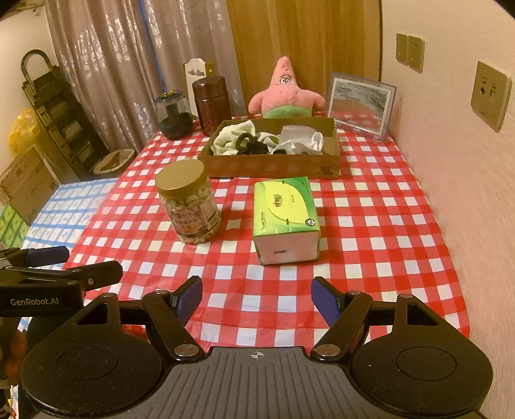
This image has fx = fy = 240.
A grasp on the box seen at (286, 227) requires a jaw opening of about 9.6 cm.
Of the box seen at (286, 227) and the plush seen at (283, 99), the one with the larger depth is the plush.
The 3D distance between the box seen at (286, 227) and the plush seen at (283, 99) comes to 48.6 cm.
